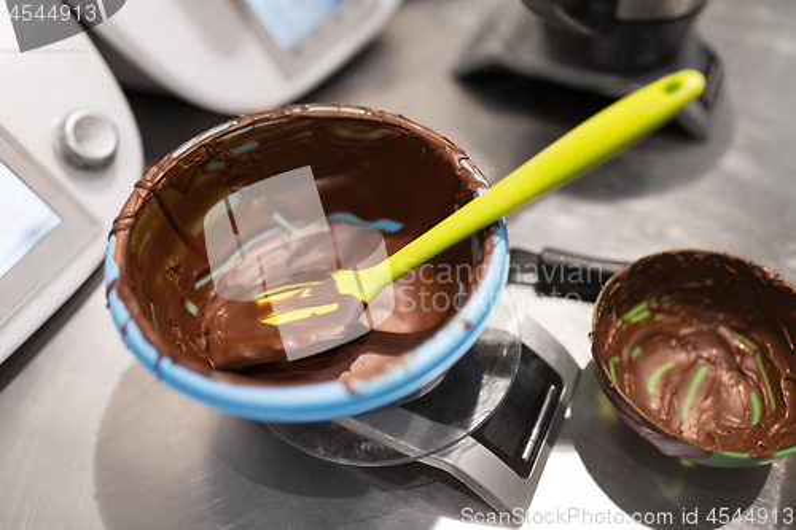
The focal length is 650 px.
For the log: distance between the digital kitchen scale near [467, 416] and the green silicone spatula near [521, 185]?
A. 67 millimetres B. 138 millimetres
B
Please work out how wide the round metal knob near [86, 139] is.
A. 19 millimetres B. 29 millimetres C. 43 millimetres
C
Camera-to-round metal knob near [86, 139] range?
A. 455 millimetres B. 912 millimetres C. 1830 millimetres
A
